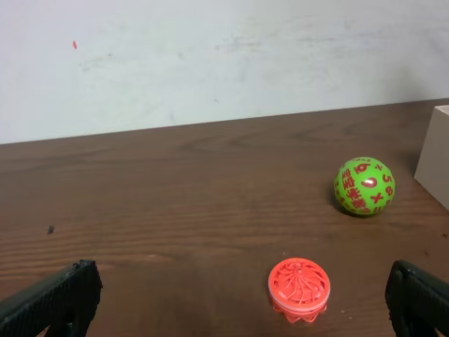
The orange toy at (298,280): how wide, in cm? 5.0 cm
